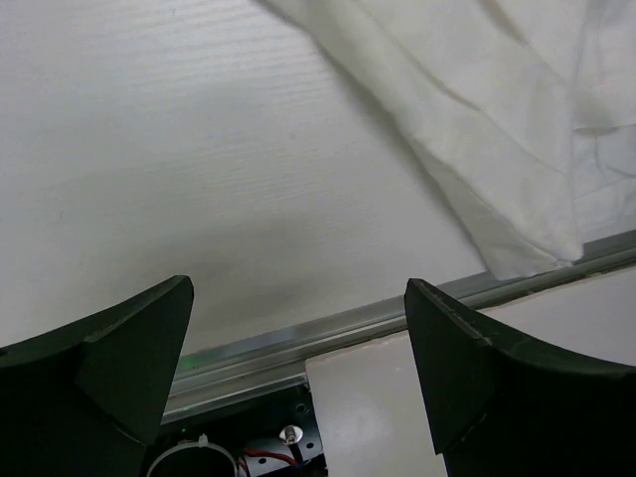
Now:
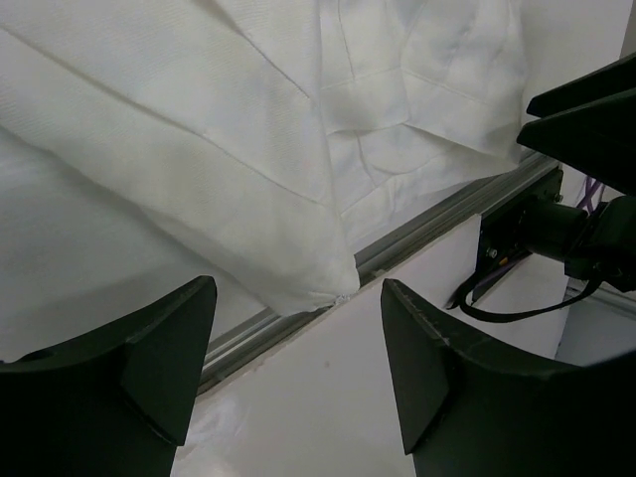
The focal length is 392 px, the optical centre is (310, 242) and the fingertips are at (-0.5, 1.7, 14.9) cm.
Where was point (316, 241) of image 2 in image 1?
[551, 202]
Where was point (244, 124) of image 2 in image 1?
[513, 106]
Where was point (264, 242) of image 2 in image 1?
[509, 196]
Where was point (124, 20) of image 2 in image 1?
[450, 35]
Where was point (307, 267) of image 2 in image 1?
[539, 224]
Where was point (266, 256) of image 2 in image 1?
[508, 207]
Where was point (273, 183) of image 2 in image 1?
[526, 151]
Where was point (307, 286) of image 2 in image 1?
[535, 242]
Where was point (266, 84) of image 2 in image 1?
[535, 79]
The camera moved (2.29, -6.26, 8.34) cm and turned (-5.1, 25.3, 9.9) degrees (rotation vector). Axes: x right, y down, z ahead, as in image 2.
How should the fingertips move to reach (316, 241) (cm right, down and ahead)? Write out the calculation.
In image 1: (551, 202)
Lens distortion: small
Corrected for the turn = (551, 202) rotated by (5.1, -25.3, -9.9) degrees = (344, 152)
Parallax in y = 152 - 241 = -89 px
Pixels from centre = 152 - 242 = -90 px
Depth = (focal length * move down - pixels from centre * move ahead) / parallax = (392 * (-6.26) - (-90) * 8.34) / (-89) = (-2453.92 - (-750.6)) / (-89) = -1703.32 / (-89) = 19.1 cm
Right of the camera = (x - centre x) * depth / focal length = (316 - 310) * 19.1 / 392 = 0.3 cm
Down from the camera = (y - centre y) * depth / focal length = (241 - 242) * 19.1 / 392 = 0.0 cm
From the fingertips = (right, down, depth) - fingertips = (0.3, 0.0, 19.1) - (-0.5, 1.7, 14.9) = (0.8, -1.7, 4.2) cm
Is that point where the fingertips would close? no
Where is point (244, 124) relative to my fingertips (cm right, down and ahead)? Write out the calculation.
In image 1: (513, 106)
Lens distortion: small
Corrected for the turn = (513, 106) rotated by (5.1, -25.3, -9.9) degrees = (302, 65)
Parallax in y = 65 - 124 = -59 px
Pixels from centre = 65 - 242 = -177 px
Depth = (focal length * move down - pixels from centre * move ahead) / parallax = (392 * (-6.26) - (-177) * 8.34) / (-59) = (-2453.92 - (-1476.18)) / (-59) = -977.74 / (-59) = 16.6 cm
Right of the camera = (x - centre x) * depth / focal length = (244 - 310) * 16.6 / 392 = -2.8 cm
Down from the camera = (y - centre y) * depth / focal length = (124 - 242) * 16.6 / 392 = -5.0 cm
From the fingertips = (right, down, depth) - fingertips = (-2.8, -5.0, 16.6) - (-0.5, 1.7, 14.9) = (-2.3, -6.7, 1.7) cm
Is that point where the fingertips would close? no
